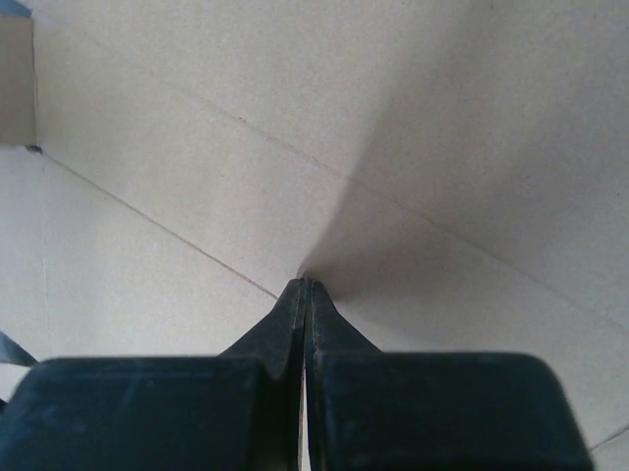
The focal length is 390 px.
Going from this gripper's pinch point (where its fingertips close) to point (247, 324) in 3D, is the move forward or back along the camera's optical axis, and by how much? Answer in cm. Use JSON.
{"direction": "forward", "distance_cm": 2.2}

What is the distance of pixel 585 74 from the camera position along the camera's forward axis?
0.09 metres

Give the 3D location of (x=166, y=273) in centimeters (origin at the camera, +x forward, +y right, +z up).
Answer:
(18.0, -6.7, -1.6)

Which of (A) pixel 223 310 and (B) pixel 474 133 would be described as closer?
(B) pixel 474 133

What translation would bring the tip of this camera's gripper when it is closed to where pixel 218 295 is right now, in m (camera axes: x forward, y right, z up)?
(0.022, -0.038, -0.007)

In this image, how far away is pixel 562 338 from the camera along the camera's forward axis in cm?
11.8

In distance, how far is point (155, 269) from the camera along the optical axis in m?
0.18

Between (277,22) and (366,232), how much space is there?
70 millimetres

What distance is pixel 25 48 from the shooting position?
154mm

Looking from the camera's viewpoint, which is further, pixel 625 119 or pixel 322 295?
pixel 322 295

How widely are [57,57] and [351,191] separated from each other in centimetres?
13.1

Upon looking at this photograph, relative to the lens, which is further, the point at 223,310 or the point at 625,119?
the point at 223,310

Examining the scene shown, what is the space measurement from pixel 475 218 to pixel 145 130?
0.411ft

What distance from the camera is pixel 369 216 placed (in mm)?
126

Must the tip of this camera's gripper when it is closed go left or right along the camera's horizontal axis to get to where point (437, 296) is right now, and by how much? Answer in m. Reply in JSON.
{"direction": "right", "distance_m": 0.045}

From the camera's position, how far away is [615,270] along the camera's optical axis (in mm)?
105

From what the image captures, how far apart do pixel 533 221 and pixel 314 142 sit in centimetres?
6.9

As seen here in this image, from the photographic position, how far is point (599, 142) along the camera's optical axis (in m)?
0.10

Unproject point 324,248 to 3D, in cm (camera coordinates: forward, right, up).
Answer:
(13.8, 0.6, -0.3)

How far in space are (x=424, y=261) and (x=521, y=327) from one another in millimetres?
37

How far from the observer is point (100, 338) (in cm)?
22.8

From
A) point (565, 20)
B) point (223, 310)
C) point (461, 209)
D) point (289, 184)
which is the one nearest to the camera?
point (565, 20)

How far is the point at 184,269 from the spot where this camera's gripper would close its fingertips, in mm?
60

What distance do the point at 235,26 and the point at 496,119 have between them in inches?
3.27

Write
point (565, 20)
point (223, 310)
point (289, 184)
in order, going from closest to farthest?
point (565, 20), point (289, 184), point (223, 310)

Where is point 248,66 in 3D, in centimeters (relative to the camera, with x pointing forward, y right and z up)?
(12.4, -2.0, 5.6)

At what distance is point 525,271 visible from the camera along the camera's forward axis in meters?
0.12
